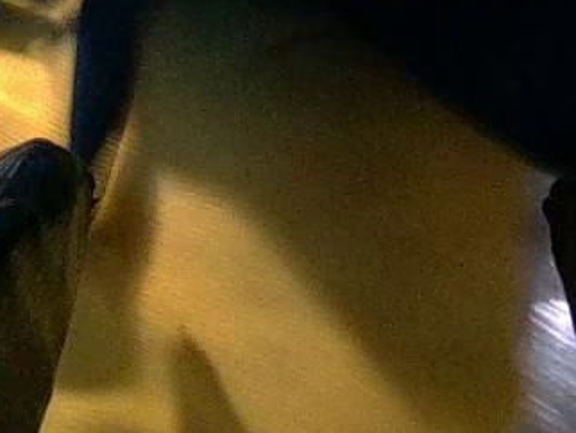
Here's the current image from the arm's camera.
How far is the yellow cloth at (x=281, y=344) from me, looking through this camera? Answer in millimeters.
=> 138 mm
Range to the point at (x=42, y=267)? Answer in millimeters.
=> 81 mm
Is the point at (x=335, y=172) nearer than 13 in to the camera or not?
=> yep
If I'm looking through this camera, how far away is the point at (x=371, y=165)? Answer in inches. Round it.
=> 5 in
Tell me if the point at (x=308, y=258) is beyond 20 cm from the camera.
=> nope
